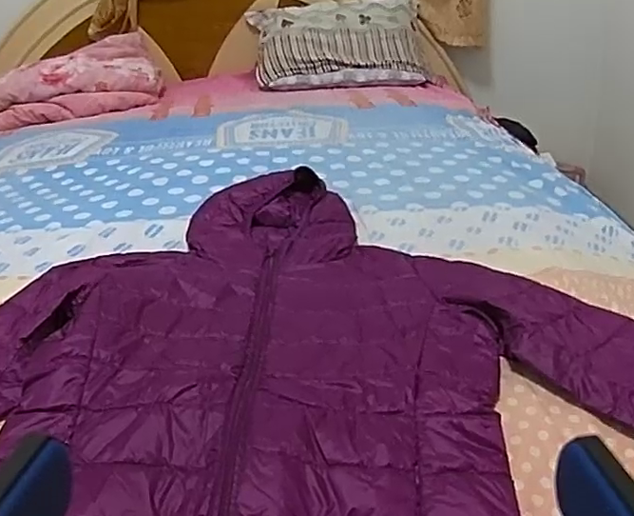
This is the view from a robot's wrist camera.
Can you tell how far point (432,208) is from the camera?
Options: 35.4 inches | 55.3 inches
35.4 inches

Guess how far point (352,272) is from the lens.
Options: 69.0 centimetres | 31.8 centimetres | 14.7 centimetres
69.0 centimetres

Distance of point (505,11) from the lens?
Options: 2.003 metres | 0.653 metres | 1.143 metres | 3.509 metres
2.003 metres

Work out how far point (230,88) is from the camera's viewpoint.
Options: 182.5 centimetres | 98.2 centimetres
182.5 centimetres

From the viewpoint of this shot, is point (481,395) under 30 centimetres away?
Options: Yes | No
No

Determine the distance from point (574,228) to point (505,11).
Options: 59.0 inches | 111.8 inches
59.0 inches

